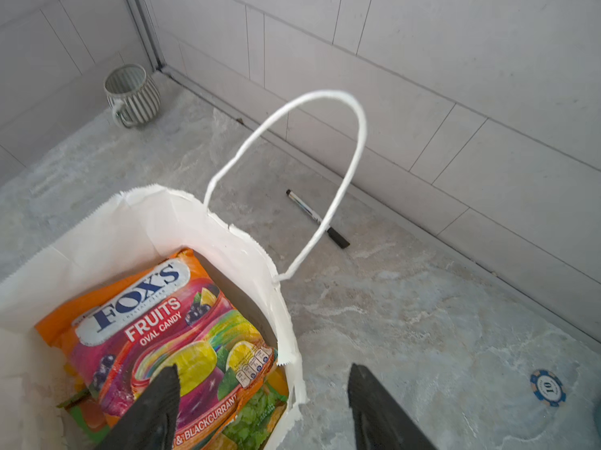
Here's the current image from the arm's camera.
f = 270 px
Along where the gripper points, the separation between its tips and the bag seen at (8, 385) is 6 cm.
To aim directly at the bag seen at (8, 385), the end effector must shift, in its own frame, down.
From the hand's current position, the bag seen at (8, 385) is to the left.
